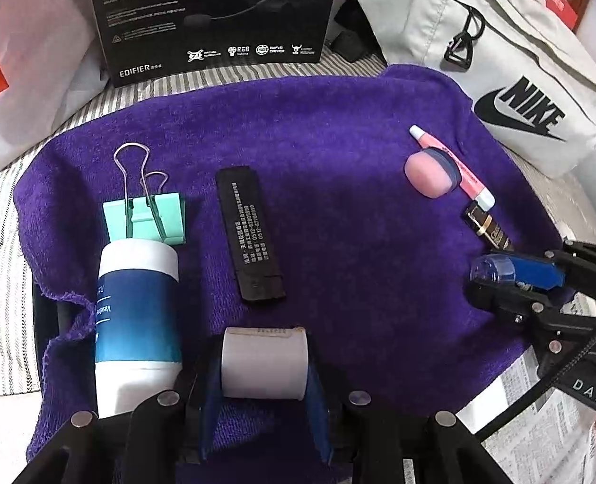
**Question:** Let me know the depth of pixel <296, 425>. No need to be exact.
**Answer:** roughly 107 mm

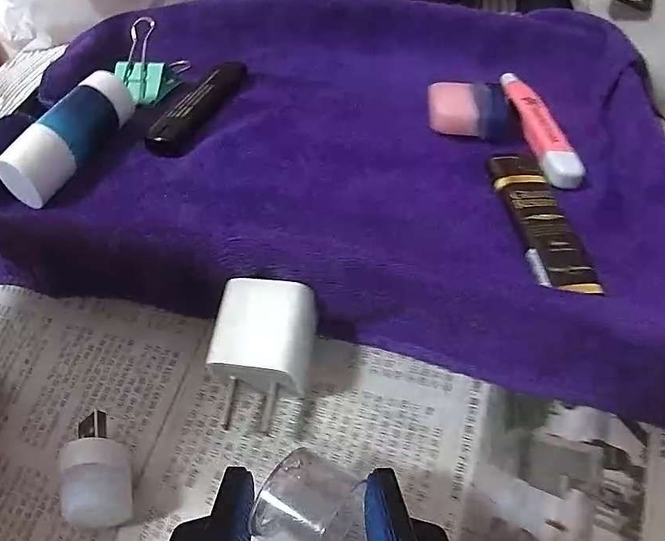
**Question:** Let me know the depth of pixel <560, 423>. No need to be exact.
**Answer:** roughly 137 mm

